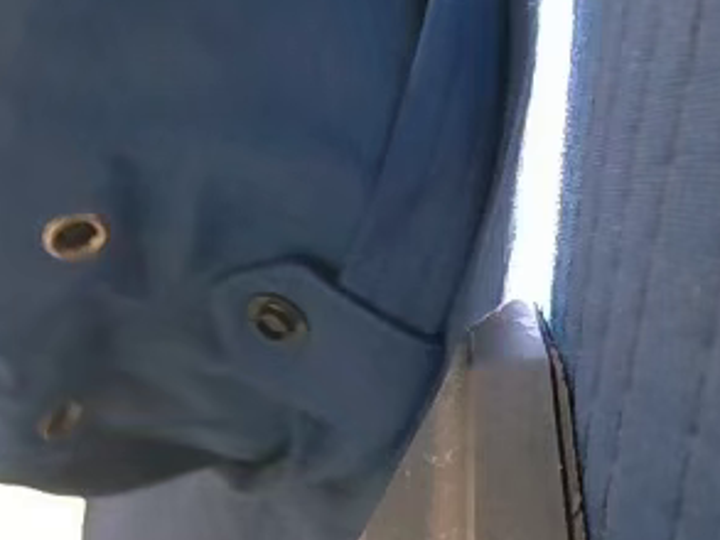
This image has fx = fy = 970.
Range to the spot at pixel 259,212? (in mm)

Around 144 millimetres.

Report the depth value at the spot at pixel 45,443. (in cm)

It's about 18.2 centimetres away.

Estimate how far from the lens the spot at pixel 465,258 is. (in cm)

Depth: 14.1 centimetres.

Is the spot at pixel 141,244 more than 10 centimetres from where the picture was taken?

yes

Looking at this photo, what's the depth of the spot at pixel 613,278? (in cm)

6.9 centimetres.

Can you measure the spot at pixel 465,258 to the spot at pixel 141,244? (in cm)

It's about 4.9 centimetres.

